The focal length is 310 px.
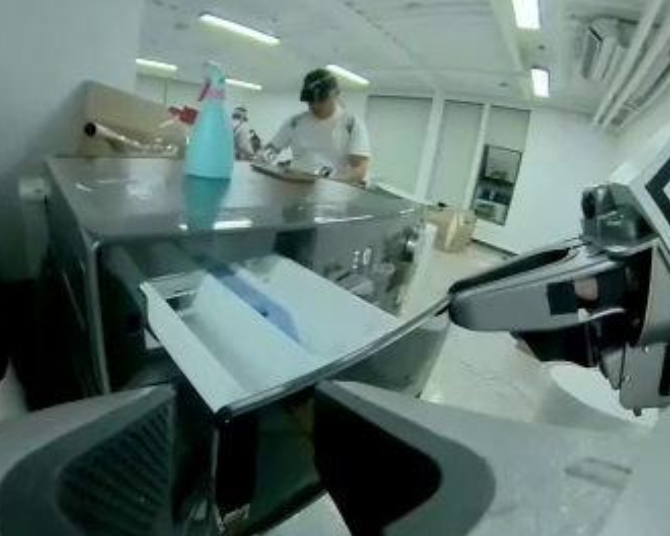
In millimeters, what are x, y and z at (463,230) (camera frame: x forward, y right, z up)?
(4859, 2031, 549)

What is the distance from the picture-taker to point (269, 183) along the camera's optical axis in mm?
493

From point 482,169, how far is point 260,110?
13.866ft

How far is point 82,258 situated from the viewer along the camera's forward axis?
0.167 meters

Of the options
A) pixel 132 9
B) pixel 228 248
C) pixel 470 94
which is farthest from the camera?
pixel 470 94

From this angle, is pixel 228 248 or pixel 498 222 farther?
pixel 498 222

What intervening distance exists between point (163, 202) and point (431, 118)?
6.122 m

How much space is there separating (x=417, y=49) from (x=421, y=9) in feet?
3.870

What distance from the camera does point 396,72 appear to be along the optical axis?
15.192 ft

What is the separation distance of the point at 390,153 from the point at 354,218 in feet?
19.431

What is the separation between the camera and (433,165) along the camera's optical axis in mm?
5736

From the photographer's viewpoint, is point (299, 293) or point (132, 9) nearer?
point (299, 293)

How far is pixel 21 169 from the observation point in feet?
2.816

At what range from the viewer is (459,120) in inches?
210.66

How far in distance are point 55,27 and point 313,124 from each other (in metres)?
1.429

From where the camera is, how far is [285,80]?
5033 mm

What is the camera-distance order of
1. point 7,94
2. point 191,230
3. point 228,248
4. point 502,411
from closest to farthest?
point 191,230, point 228,248, point 7,94, point 502,411

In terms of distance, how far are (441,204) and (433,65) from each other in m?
2.410

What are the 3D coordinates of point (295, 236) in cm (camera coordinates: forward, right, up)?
(29.1, -3.7, 3.0)

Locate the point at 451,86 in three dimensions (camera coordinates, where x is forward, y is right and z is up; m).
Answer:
(4.935, 2.209, 3.081)

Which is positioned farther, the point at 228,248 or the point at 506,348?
the point at 506,348

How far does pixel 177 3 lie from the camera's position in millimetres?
2602

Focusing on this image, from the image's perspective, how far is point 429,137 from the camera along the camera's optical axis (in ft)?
18.032
